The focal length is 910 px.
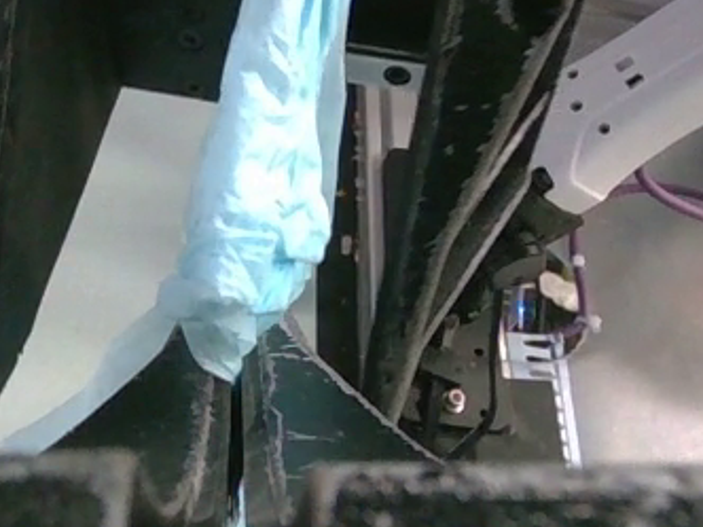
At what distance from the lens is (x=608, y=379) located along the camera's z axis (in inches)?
24.28

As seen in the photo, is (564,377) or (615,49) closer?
(615,49)

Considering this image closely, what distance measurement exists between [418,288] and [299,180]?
33mm

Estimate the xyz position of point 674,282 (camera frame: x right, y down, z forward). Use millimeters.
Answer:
(226, 12, 675)

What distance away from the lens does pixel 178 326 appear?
0.115m

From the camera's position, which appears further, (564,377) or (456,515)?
(564,377)

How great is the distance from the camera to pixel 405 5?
0.172m

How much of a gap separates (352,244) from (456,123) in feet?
1.573

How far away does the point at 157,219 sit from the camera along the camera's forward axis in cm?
57.6

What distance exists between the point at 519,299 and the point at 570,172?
6.69 inches

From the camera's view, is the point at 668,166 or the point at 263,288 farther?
the point at 668,166

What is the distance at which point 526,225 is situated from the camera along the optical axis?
48.0 centimetres

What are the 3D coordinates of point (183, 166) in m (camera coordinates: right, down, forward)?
(-0.113, -0.066, 0.600)

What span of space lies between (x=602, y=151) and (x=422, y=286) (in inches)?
13.23

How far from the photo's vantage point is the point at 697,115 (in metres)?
0.444

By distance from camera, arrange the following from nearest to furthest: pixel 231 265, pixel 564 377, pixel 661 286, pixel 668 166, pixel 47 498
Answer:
pixel 47 498
pixel 231 265
pixel 564 377
pixel 661 286
pixel 668 166

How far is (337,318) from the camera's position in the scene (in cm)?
58.4

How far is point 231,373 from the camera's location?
10.3cm

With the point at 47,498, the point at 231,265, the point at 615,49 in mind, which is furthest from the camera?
the point at 615,49

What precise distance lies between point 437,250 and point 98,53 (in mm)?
84

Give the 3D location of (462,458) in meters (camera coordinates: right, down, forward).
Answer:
(0.062, 0.111, 0.547)

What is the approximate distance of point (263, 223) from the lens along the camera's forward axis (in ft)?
0.383

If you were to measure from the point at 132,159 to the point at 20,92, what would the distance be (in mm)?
457
